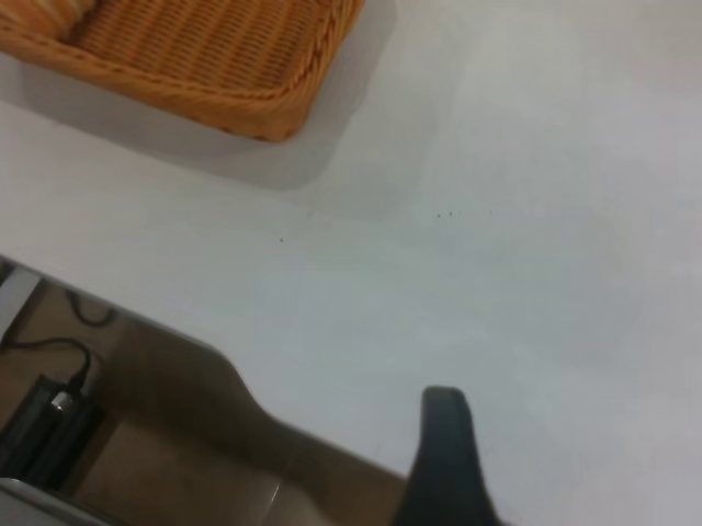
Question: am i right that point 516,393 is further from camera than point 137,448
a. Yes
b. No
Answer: b. No

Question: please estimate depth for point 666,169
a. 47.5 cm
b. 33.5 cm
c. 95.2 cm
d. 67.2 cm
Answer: a. 47.5 cm

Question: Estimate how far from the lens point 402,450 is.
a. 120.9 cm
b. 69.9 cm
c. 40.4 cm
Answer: c. 40.4 cm

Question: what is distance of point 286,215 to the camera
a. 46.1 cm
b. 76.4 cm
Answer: a. 46.1 cm

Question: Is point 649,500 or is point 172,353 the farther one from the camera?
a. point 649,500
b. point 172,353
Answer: b. point 172,353

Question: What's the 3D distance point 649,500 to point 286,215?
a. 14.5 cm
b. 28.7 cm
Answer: b. 28.7 cm

